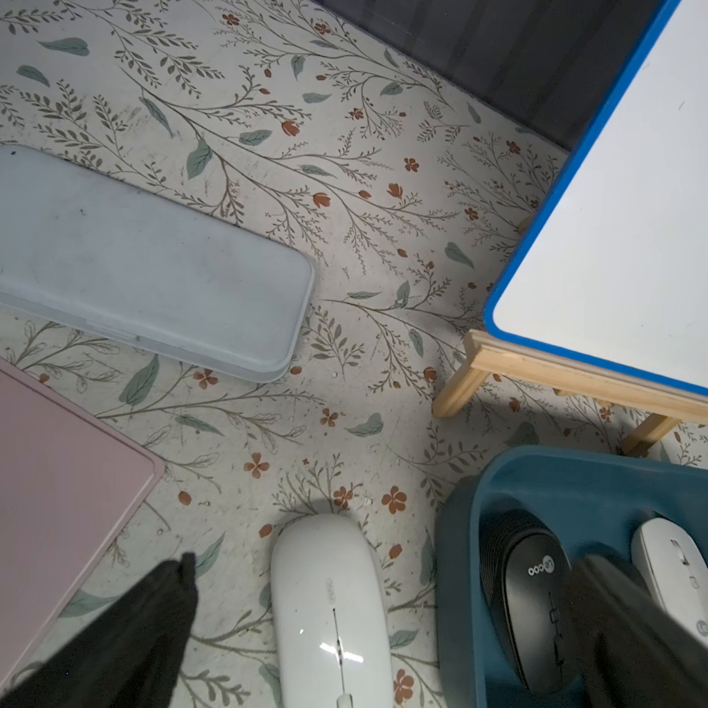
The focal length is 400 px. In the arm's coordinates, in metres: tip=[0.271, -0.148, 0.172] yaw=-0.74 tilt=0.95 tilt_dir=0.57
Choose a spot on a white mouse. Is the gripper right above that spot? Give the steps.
White mouse: pixel (331, 612)
Spot straight below the gripper: (288, 562)
Offset right in the picture ≈ 0.022 m
Offset up in the picture ≈ -0.022 m
Picture right, in the arm's axes = (cos(yaw), sin(yaw)) = (cos(-0.74), sin(-0.74)) = (0.738, -0.674)
Picture up, in the arm's axes = (-sin(yaw), cos(yaw)) = (0.674, 0.738)
Move = offset right · picture right + offset up · picture up = 0.022 · (0.738, -0.674) + (-0.022) · (0.674, 0.738) = (0.001, -0.031) m
Goal = tip + move = (0.271, -0.148) + (0.001, -0.031) = (0.272, -0.179) m
Distance to move = √(0.001² + (-0.031)²) = 0.031 m
Lined up (within 0.02 m)? 0.031 ≥ 0.02, so no
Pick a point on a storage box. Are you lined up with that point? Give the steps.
Storage box: pixel (607, 469)
Spot straight below the gripper: (288, 562)
Offset right in the picture ≈ 0.203 m
Offset up in the picture ≈ 0.052 m
Picture right, in the arm's axes = (cos(yaw), sin(yaw)) = (cos(-0.74), sin(-0.74)) = (0.738, -0.674)
Picture up, in the arm's axes = (-sin(yaw), cos(yaw)) = (0.674, 0.738)
Move = offset right · picture right + offset up · picture up = 0.203 · (0.738, -0.674) + 0.052 · (0.674, 0.738) = (0.185, -0.098) m
Goal = tip + move = (0.271, -0.148) + (0.185, -0.098) = (0.456, -0.246) m
Distance to move = √(0.185² + (-0.098)²) = 0.209 m
Lined up (within 0.02 m)? 0.209 ≥ 0.02, so no
